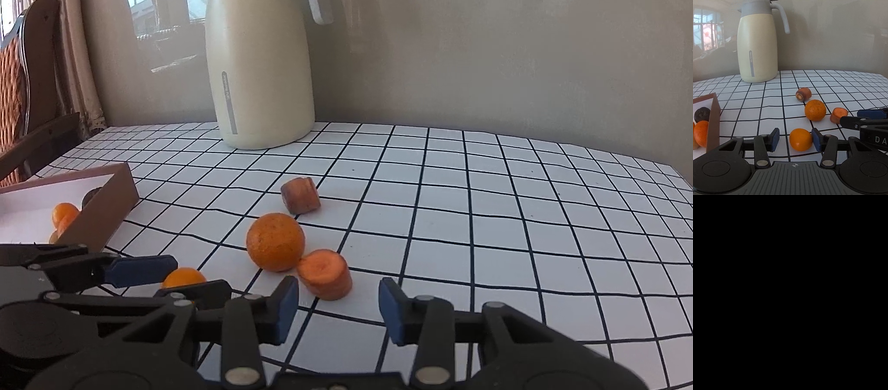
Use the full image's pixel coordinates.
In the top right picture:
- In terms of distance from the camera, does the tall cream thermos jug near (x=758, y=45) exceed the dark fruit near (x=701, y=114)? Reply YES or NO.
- YES
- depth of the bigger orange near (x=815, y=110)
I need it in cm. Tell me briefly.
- Depth: 18.4 cm.
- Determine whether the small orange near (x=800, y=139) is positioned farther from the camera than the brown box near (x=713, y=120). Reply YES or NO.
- NO
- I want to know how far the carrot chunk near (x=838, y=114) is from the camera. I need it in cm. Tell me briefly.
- Roughly 18.1 cm.
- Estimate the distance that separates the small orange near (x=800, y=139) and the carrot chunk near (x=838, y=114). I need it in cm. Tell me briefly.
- Around 9.0 cm.
